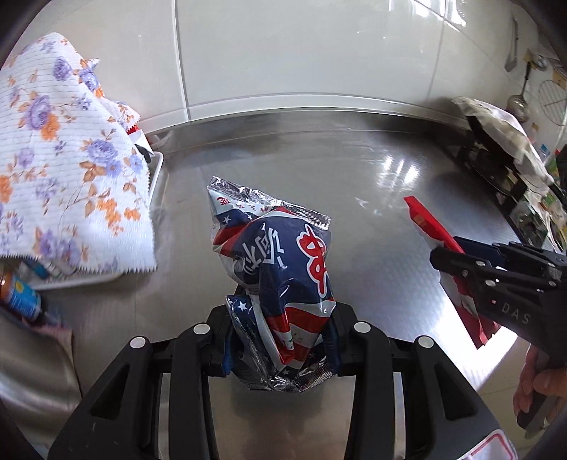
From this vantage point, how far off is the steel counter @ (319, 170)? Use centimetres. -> 33.0 cm
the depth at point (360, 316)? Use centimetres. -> 18.6 cm
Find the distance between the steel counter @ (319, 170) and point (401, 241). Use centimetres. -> 16.6 cm
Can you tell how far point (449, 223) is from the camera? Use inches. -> 10.5 in
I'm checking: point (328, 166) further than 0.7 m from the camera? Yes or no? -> no
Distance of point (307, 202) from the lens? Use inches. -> 11.1 in
